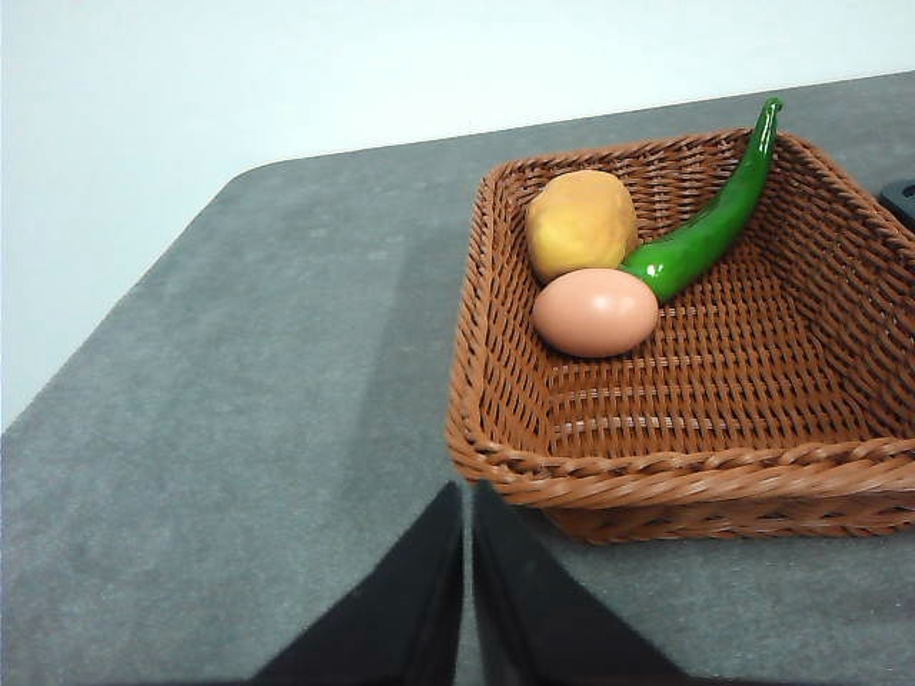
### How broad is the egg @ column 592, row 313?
It measures about 0.042 meters.

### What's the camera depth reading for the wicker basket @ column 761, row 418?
0.278 meters or so.

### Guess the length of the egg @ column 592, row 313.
Around 0.059 meters, longest side.

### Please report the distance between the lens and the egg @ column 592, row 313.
0.303 meters, roughly.

